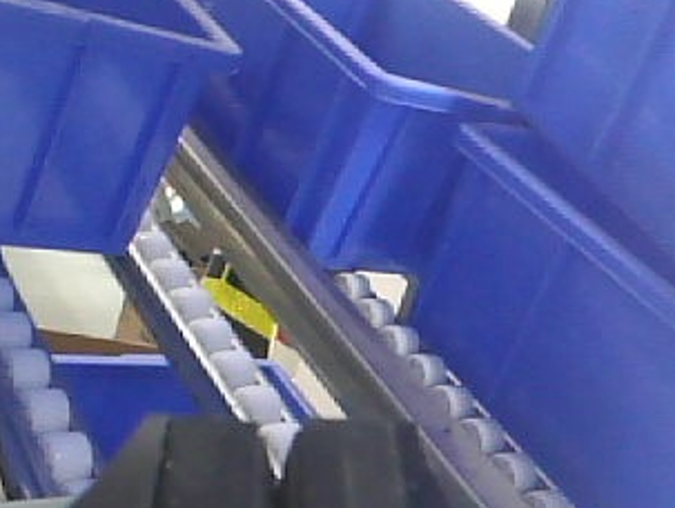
Estimate the camera's range to pixel [10, 301]. Use m. Digits only.
Answer:
0.715
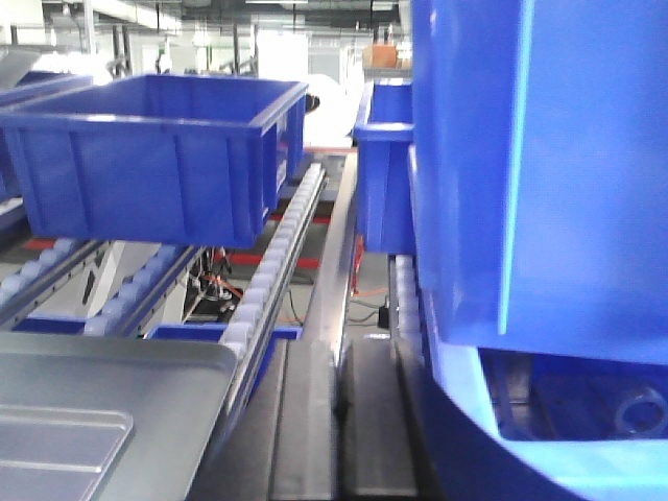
Estimate the camera's range to pixel [173, 167]. Use m. Digits only.
Answer:
0.646
